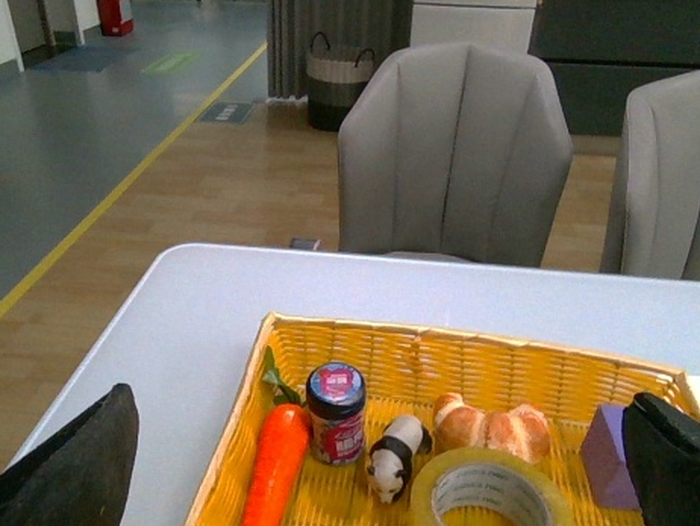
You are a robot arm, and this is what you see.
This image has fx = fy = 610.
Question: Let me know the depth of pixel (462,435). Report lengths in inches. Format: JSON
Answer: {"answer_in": 19.3}

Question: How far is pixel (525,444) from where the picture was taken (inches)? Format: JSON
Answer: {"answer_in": 19.0}

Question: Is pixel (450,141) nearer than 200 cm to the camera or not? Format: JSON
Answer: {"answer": true}

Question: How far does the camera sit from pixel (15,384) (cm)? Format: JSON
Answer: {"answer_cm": 158.9}

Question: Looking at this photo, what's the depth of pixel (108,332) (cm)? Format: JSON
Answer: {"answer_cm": 67.6}

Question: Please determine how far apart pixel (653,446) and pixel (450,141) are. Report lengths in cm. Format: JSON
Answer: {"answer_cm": 101.4}

